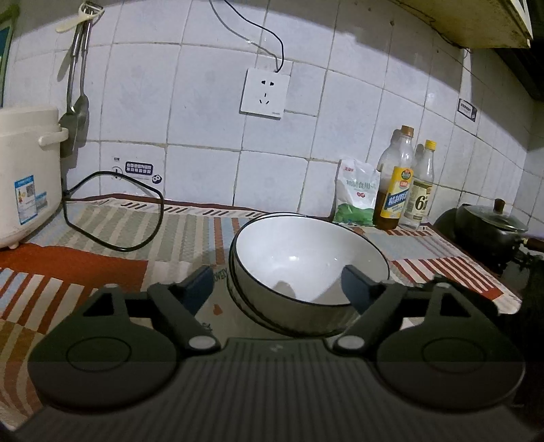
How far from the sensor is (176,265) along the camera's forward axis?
0.329 meters

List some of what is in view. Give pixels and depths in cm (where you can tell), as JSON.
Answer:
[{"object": "bag", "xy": [357, 197], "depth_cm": 57.0}, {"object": "looped black cord", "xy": [112, 211]}, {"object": "white rice cooker", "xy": [23, 177]}, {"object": "top bowl", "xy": [306, 258], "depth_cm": 23.7}, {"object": "black pot", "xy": [490, 227], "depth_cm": 50.6}]

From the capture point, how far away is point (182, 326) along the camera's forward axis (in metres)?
0.067

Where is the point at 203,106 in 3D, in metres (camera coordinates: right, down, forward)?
(-0.138, -0.203, 0.454)

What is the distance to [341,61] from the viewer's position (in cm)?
47.3

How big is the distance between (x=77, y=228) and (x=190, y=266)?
8.72 inches

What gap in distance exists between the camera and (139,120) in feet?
1.413

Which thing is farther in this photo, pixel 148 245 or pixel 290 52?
pixel 290 52

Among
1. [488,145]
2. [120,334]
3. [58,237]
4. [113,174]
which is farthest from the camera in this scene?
[488,145]

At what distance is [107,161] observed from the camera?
1.452 feet

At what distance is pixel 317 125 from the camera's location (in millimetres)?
523

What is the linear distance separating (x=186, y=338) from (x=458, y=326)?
79 millimetres

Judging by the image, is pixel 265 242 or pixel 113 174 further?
pixel 113 174

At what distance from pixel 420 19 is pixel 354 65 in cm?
29.2

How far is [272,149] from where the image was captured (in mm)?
523

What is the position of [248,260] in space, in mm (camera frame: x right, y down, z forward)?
(-21, 42, 205)

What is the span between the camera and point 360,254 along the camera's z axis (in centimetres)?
21.3

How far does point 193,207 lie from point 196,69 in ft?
0.920
